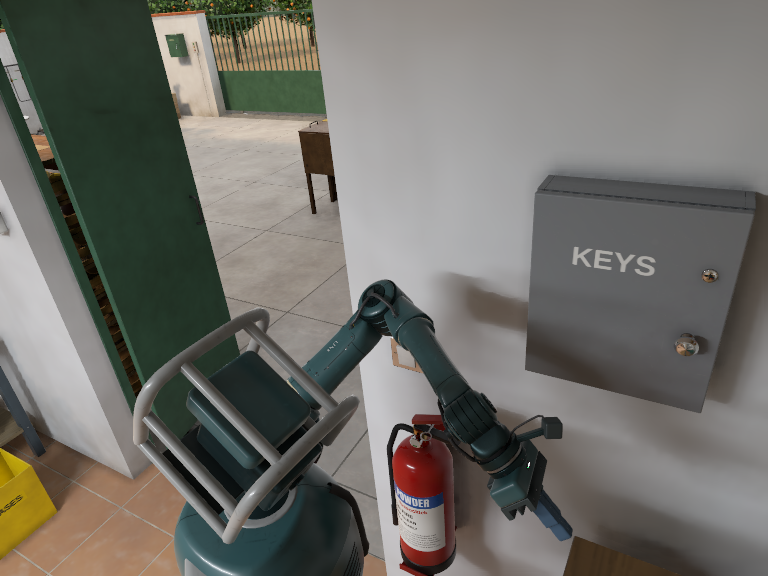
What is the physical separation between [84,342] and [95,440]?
62.9cm

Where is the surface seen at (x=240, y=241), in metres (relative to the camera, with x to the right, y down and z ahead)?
(-1.306, -0.423, 4.971)

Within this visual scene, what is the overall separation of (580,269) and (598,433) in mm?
440

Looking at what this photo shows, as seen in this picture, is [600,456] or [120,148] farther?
[120,148]

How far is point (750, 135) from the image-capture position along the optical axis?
0.774 m

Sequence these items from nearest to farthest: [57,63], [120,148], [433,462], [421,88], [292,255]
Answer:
[421,88]
[433,462]
[57,63]
[120,148]
[292,255]

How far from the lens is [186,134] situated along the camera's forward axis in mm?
8989

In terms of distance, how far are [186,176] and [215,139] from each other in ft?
20.837

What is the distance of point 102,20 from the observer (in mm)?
2114

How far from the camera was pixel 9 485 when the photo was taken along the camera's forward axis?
2.258 meters

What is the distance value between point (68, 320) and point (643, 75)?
2.183 meters

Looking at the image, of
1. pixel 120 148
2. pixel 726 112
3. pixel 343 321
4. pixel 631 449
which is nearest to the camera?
pixel 726 112

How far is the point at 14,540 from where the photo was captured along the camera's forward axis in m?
2.319

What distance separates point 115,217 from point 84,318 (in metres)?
0.433

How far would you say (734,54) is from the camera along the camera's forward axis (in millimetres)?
740

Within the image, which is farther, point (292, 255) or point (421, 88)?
point (292, 255)

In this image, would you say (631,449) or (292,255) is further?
(292,255)

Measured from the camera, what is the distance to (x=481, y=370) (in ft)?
4.012

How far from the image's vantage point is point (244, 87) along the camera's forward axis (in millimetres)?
9775

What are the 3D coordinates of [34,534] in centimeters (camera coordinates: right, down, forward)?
(-152.2, 107.3, 237.8)

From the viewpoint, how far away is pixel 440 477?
49.59 inches

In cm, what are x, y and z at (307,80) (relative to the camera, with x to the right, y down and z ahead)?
(-127.0, -344.4, 906.6)

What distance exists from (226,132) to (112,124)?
707.7 centimetres
